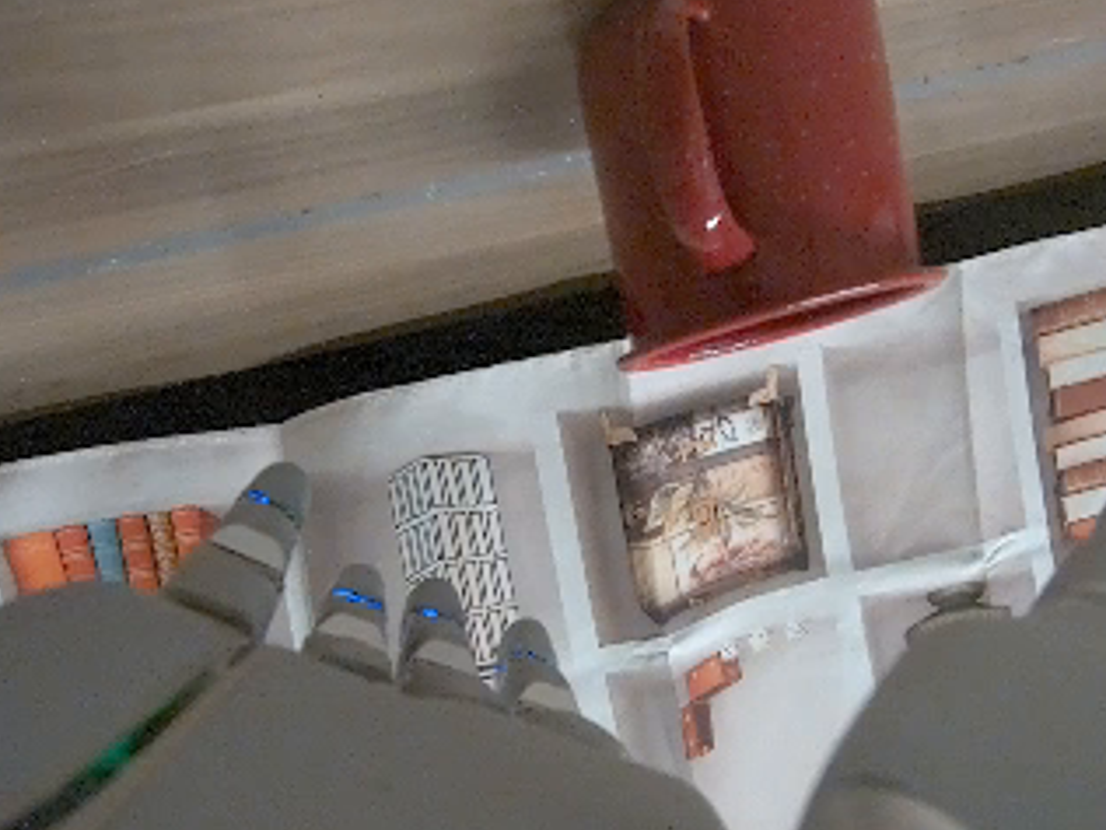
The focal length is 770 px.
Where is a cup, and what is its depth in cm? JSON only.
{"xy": [747, 152], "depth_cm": 17.7}
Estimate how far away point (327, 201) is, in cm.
26.8
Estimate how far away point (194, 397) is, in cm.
50.2
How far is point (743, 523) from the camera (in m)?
0.530
